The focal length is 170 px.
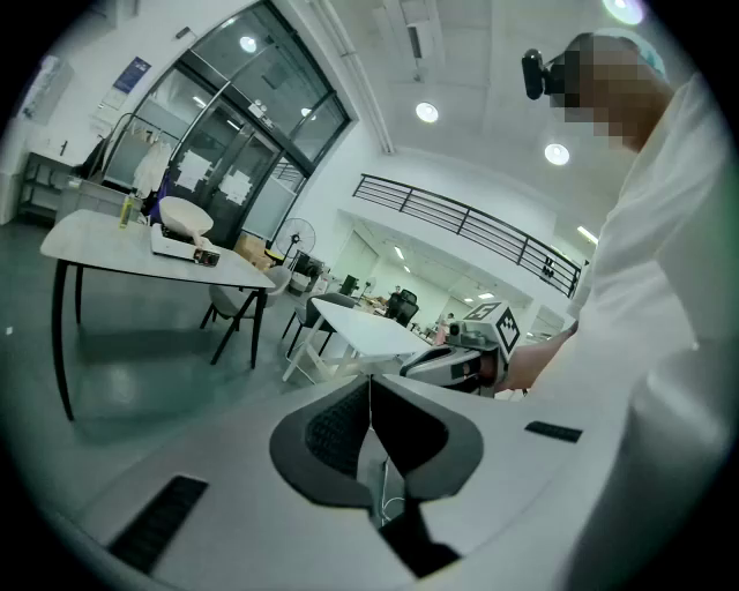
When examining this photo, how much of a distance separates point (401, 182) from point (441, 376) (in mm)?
4880

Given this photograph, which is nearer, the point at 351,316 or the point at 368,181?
the point at 351,316

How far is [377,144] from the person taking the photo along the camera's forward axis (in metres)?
4.123

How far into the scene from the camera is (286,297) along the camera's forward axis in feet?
10.967

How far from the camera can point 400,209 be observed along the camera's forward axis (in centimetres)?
401.5

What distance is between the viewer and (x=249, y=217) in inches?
117.72

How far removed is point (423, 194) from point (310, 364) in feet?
14.172

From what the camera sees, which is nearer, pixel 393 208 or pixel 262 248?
pixel 262 248

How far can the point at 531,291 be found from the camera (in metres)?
3.015

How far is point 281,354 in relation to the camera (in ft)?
5.418

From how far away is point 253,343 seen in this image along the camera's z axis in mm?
1167

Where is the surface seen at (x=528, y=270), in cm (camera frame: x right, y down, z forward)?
(353.4, -49.0, 306.4)

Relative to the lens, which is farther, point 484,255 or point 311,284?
point 311,284

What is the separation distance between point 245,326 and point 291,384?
927 millimetres

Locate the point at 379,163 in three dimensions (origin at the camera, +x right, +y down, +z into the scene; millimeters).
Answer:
(291, -3700, 4300)

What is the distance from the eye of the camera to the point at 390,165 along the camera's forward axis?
4.195 m

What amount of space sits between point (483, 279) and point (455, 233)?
1356mm
